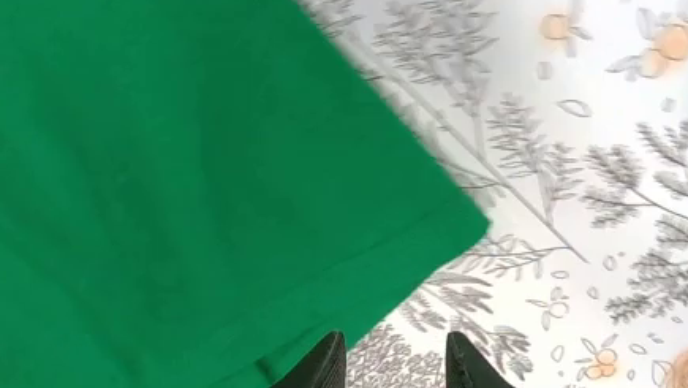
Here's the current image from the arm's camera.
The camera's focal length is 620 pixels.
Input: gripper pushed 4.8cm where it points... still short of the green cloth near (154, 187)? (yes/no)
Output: Yes.
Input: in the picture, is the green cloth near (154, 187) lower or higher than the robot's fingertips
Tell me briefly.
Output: In the picture, the green cloth near (154, 187) appears higher than the robot's fingertips.
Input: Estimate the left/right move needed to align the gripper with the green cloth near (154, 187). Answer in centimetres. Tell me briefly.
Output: Approximately 9.1cm left.
